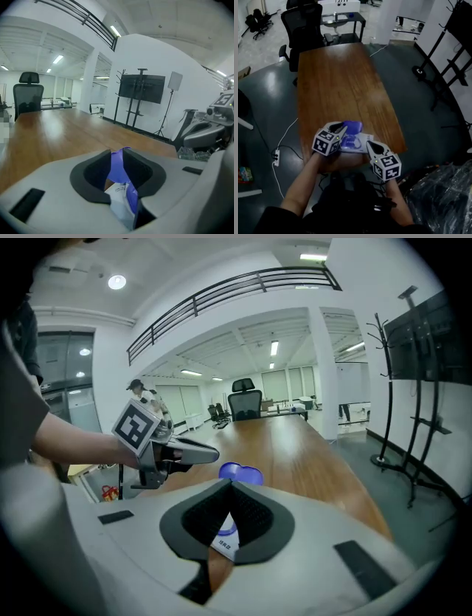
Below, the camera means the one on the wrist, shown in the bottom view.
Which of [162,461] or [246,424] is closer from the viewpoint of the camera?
[162,461]

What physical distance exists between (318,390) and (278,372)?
7.846 ft

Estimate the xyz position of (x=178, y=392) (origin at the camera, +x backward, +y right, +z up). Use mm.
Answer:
(-5502, -2938, 1813)

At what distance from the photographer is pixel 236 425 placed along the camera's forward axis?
88.7 centimetres

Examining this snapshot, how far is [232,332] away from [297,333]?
6.107ft

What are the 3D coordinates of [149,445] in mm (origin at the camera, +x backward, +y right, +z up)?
(-149, -128, -31)

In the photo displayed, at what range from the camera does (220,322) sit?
5.229ft

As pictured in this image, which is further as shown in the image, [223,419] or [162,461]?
[223,419]

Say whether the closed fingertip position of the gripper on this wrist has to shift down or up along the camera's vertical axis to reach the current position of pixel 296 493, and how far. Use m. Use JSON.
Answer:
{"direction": "down", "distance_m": 0.097}

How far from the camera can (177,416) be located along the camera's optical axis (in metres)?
5.548

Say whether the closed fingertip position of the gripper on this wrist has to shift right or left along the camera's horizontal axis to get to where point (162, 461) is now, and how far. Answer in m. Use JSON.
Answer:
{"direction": "left", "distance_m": 0.116}

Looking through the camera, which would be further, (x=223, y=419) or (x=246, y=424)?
(x=223, y=419)

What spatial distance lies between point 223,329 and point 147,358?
2.205 metres

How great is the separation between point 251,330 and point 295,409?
2156 millimetres

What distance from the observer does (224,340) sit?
100.86 inches

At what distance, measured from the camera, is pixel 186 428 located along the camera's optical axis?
19.784 ft

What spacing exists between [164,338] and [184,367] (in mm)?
2016

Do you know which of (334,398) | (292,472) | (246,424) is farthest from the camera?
(334,398)

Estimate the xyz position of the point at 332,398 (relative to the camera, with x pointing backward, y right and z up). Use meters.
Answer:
(-1.449, 1.619, 0.458)

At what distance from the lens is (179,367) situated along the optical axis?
12.435ft

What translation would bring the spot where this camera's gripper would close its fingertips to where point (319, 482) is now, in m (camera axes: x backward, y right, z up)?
(-0.103, 0.212, -0.082)

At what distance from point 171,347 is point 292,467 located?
3.005m

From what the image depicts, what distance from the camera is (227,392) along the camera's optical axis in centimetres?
557.3

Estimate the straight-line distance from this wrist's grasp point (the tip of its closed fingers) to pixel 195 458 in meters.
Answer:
0.101

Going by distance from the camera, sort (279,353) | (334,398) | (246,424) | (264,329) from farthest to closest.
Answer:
(279,353), (264,329), (334,398), (246,424)

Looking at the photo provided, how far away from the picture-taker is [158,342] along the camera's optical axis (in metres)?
2.080

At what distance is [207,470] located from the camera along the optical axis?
0.371m
